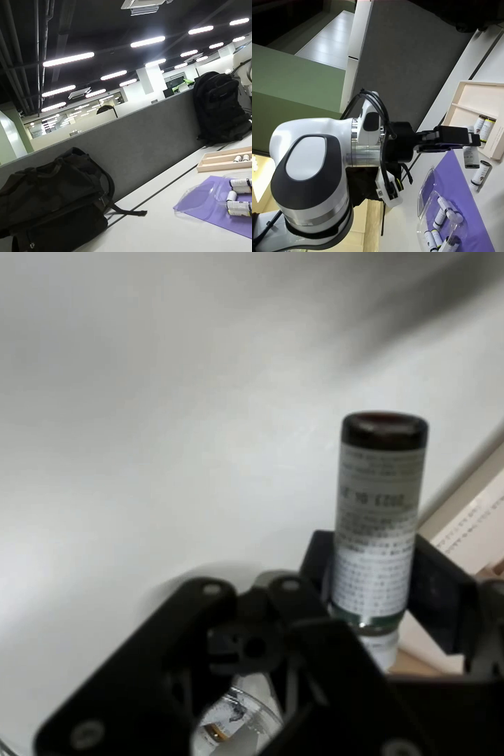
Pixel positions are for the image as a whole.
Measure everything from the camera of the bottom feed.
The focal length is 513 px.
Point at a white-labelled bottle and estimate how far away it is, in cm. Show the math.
Position in the image: (379, 532)
Endpoints: (335, 535), (414, 544)
Span in the image = sqrt((414 - 335)**2 + (544 - 535)**2) = 80 px
Actual span ~ 2.3 cm
Distance from the camera = focal length * actual span / span in the image = 513 * 2.3 / 80 = 14.7 cm
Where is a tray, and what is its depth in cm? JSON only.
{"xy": [489, 511], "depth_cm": 27.3}
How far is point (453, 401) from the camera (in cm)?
27.4
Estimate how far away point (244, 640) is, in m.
0.120
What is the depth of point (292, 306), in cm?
26.0
